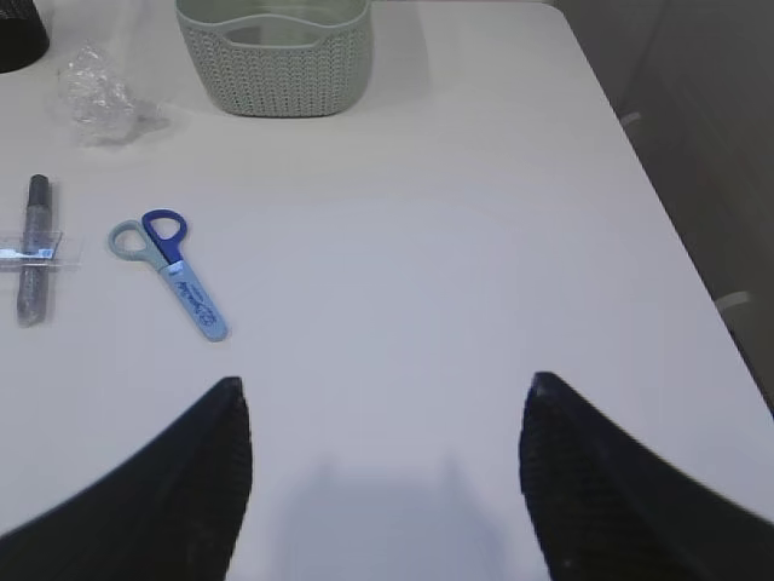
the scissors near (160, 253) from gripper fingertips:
13.2 inches
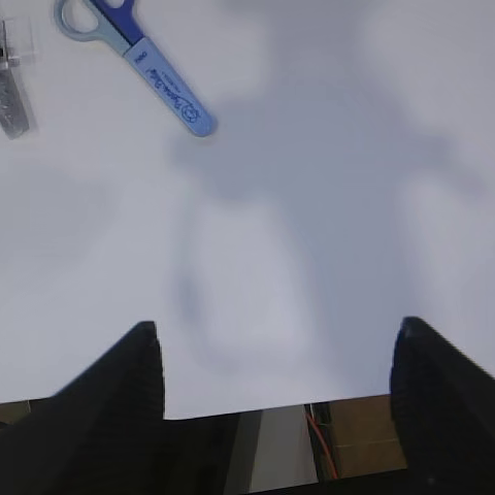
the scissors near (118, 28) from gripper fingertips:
10.2 inches
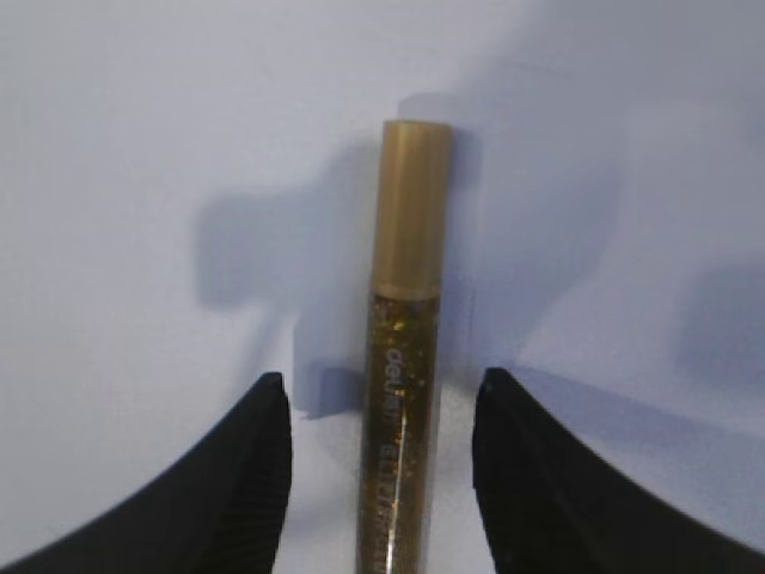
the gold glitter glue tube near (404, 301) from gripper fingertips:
0.9 inches
